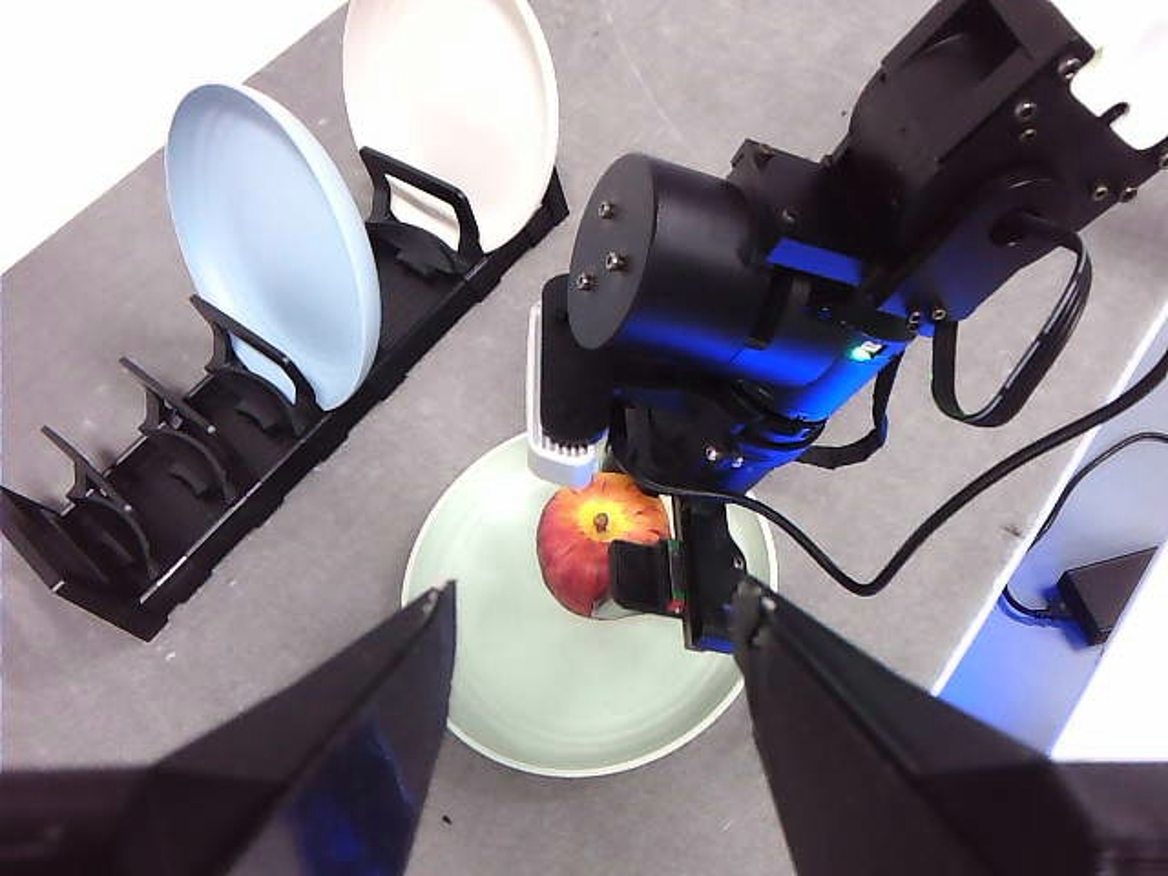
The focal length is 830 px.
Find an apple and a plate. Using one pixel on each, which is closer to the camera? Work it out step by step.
Apple: pixel (606, 511), depth ≈ 35.2 cm
Plate: pixel (561, 692), depth ≈ 43.0 cm
Depths: 35.2 < 43.0
Answer: apple
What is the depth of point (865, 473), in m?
0.467
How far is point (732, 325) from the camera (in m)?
0.227
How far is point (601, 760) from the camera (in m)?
0.400
